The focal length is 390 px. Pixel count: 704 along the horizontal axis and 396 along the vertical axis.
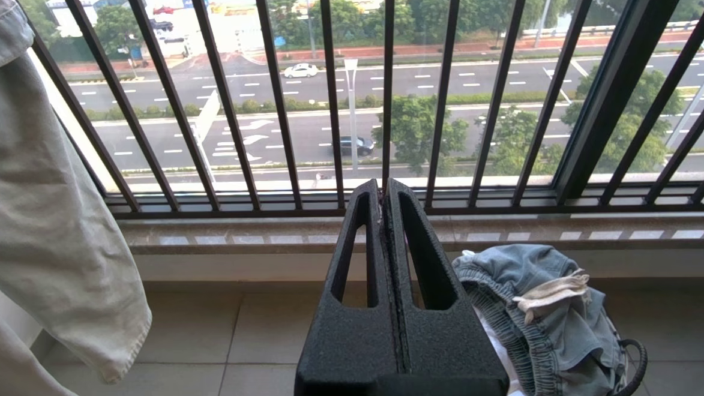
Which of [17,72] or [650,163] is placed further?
[650,163]

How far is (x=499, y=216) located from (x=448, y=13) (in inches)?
27.03

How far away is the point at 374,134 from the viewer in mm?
1188

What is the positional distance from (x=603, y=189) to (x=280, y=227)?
1.084 m

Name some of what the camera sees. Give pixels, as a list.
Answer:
- laundry basket [633,371]

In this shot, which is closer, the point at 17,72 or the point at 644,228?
the point at 17,72

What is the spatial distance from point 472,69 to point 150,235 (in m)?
1.142

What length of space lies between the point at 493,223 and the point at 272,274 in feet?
2.525

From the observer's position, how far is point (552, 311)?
769 mm

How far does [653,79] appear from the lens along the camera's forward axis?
1.036 meters

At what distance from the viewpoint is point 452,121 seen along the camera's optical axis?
115.8cm

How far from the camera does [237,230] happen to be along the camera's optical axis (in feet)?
4.342

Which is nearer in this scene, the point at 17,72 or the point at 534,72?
the point at 17,72

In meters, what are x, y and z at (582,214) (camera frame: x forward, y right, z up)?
(1.308, 0.770, -0.056)

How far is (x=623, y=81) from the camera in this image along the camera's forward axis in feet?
3.277

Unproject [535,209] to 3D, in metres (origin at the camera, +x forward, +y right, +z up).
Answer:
(1.289, 0.604, -0.039)

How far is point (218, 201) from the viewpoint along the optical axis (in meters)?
1.304

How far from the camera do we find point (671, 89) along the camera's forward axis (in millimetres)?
1047
